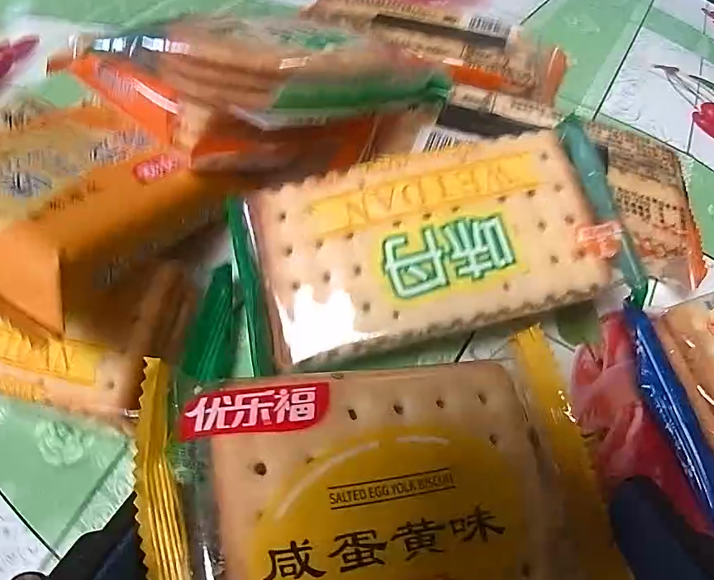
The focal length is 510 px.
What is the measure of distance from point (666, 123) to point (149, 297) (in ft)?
0.753

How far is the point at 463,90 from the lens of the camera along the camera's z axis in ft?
0.558

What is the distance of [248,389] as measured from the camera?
9.9cm

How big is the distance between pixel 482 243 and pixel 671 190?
8.3 cm

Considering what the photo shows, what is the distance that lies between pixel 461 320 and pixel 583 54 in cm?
20.2

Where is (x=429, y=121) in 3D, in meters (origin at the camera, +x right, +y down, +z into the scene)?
(0.022, -0.054, 0.155)

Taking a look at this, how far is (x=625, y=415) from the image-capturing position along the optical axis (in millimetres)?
123

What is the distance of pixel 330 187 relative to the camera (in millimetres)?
128

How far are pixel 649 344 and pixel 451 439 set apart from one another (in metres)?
0.069

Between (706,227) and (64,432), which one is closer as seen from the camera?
(64,432)

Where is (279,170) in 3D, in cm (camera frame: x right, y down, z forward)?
(-2.3, -3.5, 14.6)

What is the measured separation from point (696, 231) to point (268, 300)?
0.445 ft

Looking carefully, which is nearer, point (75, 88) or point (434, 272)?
point (434, 272)

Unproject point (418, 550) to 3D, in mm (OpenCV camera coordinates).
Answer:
(10, 46, 81)

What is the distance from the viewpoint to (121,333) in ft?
0.383

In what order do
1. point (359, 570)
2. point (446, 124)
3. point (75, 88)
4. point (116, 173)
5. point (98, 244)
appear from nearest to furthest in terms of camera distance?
point (359, 570), point (98, 244), point (116, 173), point (446, 124), point (75, 88)

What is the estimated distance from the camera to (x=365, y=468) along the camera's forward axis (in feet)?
0.291

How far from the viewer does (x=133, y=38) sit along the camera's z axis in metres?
0.144

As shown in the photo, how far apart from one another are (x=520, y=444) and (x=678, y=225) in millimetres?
97

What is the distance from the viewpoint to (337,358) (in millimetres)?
118

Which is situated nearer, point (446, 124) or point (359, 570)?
point (359, 570)

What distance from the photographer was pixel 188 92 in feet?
0.431

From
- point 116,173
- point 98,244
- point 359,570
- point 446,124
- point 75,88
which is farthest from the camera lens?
point 75,88
